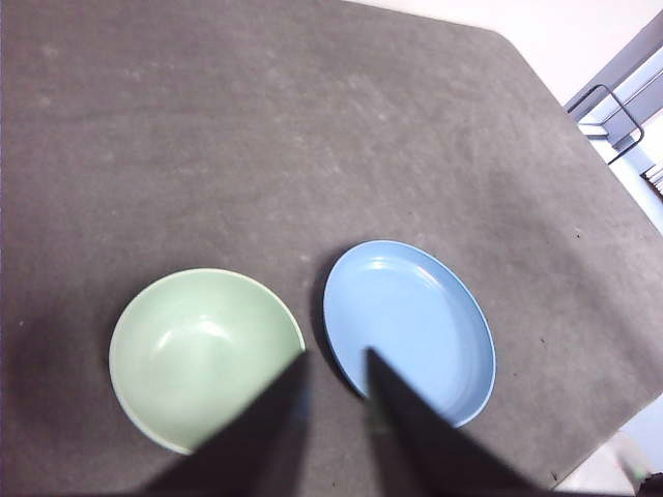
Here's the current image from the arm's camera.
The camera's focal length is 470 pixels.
Input: How far into the scene is the plate at [408, 329], counting from the camera? Use a full sentence.
Output: The z-distance from the camera to the plate at [408, 329] is 493 millimeters.
Input: What is the Euclidean distance between the spot at pixel [569, 351] and the spot at pixel [118, 134]? Use a full sentence.
Output: A straight line from the spot at pixel [569, 351] to the spot at pixel [118, 134] would be 580 millimeters long.
Input: Quick one: depth of the bowl at [204, 353]? Tell me briefly.
Output: The bowl at [204, 353] is at a depth of 382 millimeters.
Input: Determine whether the spot at pixel [455, 475] is positioned at a distance of less than 100 millimeters from the camera. True or false?
Output: True.
